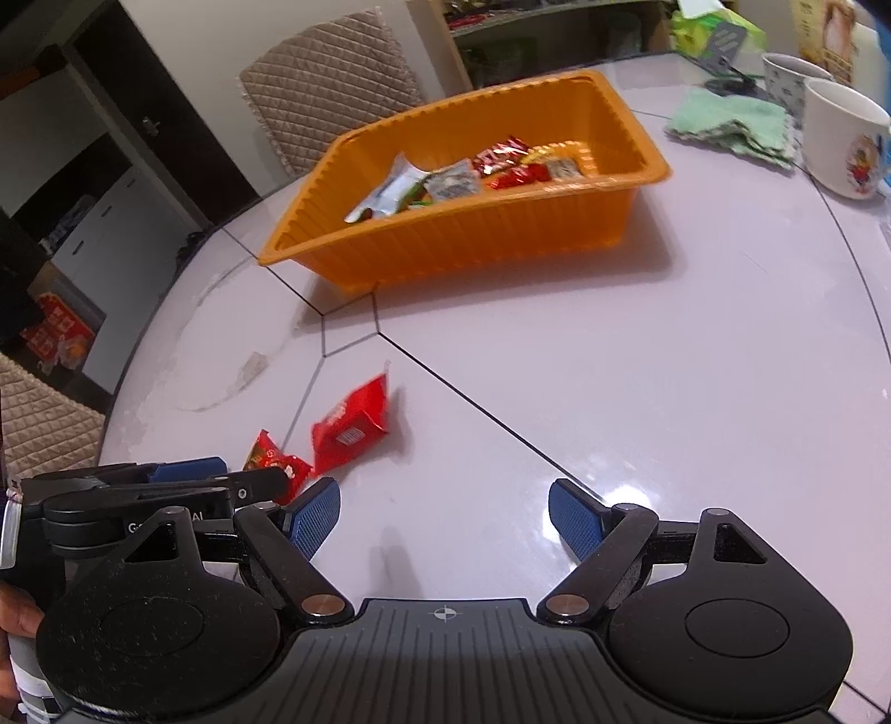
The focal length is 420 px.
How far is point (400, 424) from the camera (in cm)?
24.0
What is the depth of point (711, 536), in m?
0.07
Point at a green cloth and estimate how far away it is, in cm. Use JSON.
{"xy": [730, 126], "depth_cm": 24.5}
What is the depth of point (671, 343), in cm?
20.4
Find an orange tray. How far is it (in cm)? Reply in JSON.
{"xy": [463, 245], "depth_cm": 26.4}
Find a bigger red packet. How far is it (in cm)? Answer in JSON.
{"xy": [354, 426], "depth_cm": 21.3}
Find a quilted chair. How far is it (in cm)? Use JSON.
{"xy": [329, 84], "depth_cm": 86.9}
